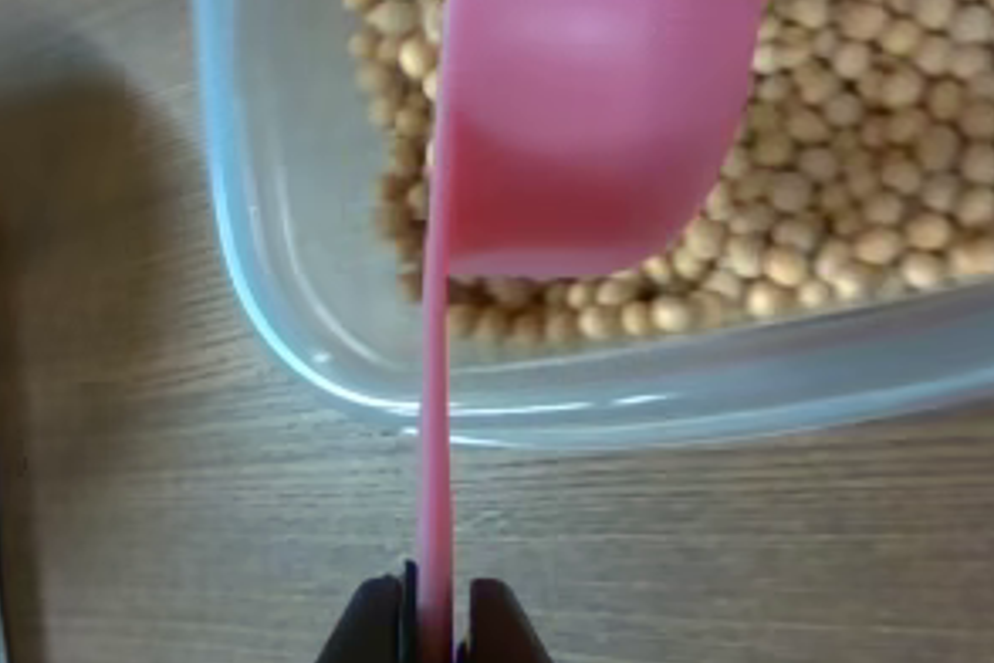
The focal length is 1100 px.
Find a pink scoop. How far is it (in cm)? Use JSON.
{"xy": [603, 8], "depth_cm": 9.8}
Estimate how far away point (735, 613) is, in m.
0.206
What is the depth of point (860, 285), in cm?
16.2
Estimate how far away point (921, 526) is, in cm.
18.9
